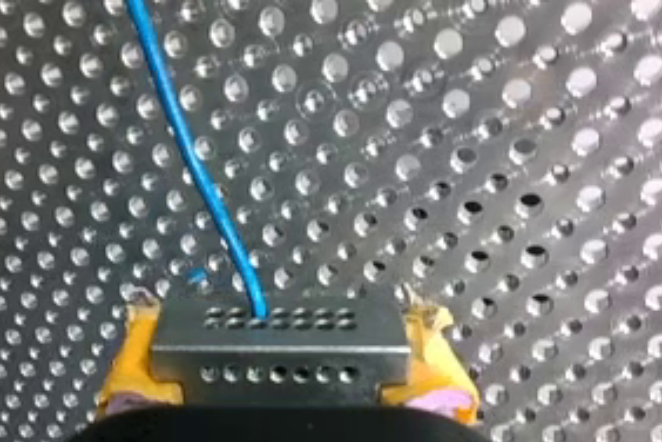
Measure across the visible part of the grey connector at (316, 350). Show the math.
True size ≈ 4.2 cm
Opposite edges: (153, 353), (409, 349)
Apparent size = √((409 - 153)² + (353 - 349)²) = 256 px
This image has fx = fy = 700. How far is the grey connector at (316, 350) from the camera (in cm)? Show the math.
Depth = focal length × true size / apparent size = 700 × 4.2 / 256 = 11.5 cm
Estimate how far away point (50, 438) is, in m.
0.401
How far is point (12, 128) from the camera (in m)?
0.313
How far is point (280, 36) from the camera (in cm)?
25.6
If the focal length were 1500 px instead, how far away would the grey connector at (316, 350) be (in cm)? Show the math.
Depth = focal length × true size / apparent size = 1500 × 4.2 / 256 = 24.6 cm
